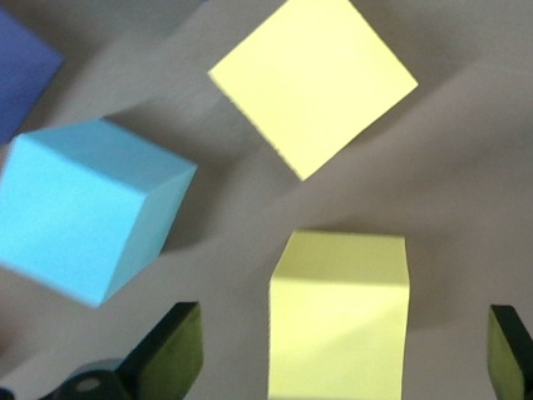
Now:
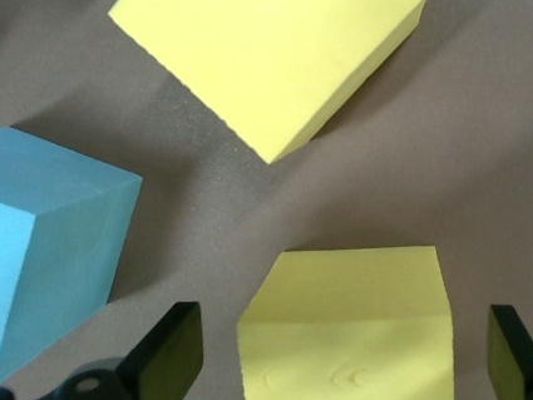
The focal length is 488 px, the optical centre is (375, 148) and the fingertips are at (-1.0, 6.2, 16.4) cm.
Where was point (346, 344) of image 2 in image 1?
[338, 299]
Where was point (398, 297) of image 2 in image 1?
[375, 271]
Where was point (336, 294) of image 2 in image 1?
[335, 265]
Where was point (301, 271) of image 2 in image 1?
[309, 245]
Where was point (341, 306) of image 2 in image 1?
[338, 274]
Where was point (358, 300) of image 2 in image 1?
[349, 271]
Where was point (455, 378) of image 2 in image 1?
[407, 334]
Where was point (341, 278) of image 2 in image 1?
[338, 254]
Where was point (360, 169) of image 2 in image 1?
[358, 177]
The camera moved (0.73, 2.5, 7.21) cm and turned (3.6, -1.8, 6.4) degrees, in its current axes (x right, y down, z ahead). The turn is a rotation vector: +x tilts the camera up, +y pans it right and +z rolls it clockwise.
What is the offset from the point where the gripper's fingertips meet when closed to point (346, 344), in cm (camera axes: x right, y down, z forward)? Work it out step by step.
Same point in image 1: (338, 299)
Lens distortion: small
Corrected for the turn = (338, 299) rotated by (-3.6, 1.8, -6.4) degrees = (372, 335)
Shift in x = 372 - 346 = 26 px
Pixels from centre = 372 - 375 = -3 px
Depth = (focal length * move right - pixels from centre * move ahead) / shift = (488 * 0.73 - (-3) * 7.21) / 26 = (356.24 - (-21.63)) / 26 = 377.87 / 26 = 14.5 cm
Right of the camera = (x - centre x) * depth / focal length = (346 - 375) * 14.5 / 488 = -0.9 cm
Down from the camera = (y - centre y) * depth / focal length = (344 - 148) * 14.5 / 488 = 5.8 cm
From the fingertips = (right, down, depth) - fingertips = (-0.9, 5.8, 14.5) - (-1.0, 6.2, 16.4) = (0.1, -0.4, -1.9) cm
Is that point where the fingertips would close? yes
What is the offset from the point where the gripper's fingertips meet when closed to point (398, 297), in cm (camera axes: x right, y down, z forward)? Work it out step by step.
Same point in image 1: (375, 271)
Lens distortion: small
Corrected for the turn = (375, 271) rotated by (-3.6, 1.8, -6.4) degrees = (406, 303)
Shift in x = 406 - 398 = 8 px, too small to triangulate
Estimated depth ≈ 14.8 cm
Right of the camera = (x - centre x) * depth / focal length = (398 - 375) * 14.8 / 488 = 0.7 cm
Down from the camera = (y - centre y) * depth / focal length = (297 - 148) * 14.8 / 488 = 4.5 cm
From the fingertips = (right, down, depth) - fingertips = (0.7, 4.5, 14.8) - (-1.0, 6.2, 16.4) = (1.7, -1.7, -1.6) cm
Is that point where the fingertips would close? maybe
